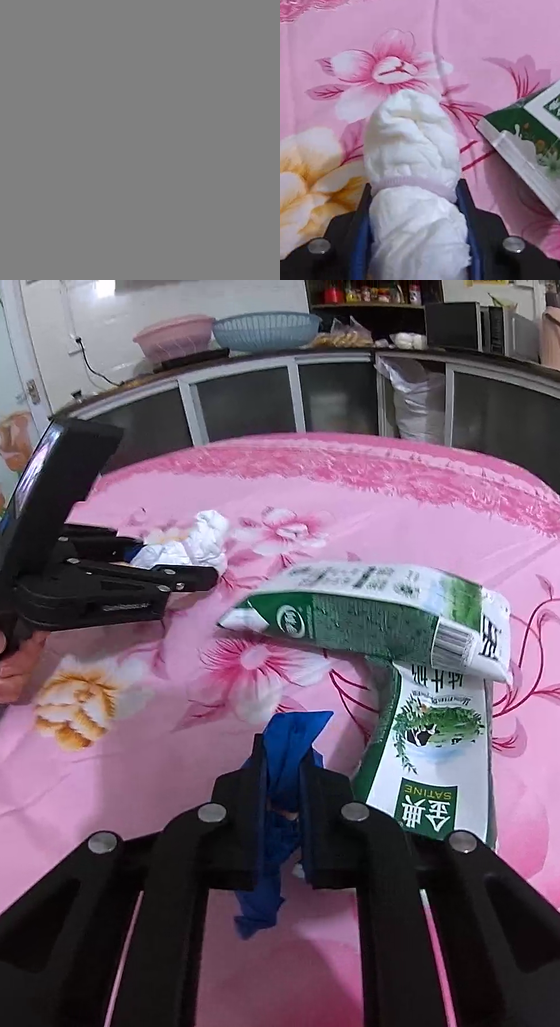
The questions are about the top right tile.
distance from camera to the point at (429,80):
19.2cm.
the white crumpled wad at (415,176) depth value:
10.2cm.
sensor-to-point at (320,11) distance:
25.9cm.
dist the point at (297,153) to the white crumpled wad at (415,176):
9.3cm.
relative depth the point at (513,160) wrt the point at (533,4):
-11.1cm.
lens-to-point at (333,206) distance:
14.3cm.
